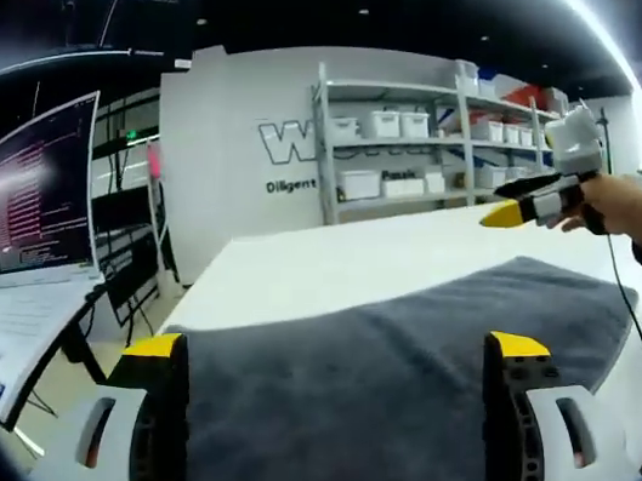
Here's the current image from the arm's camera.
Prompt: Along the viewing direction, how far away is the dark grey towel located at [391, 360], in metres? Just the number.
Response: 0.262

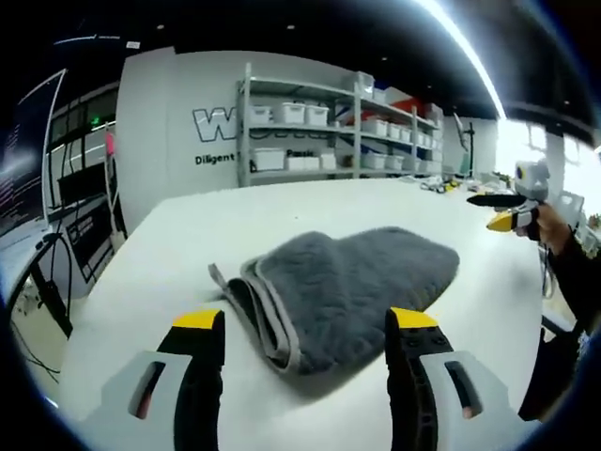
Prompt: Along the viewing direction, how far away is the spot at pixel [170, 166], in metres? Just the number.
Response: 2.040

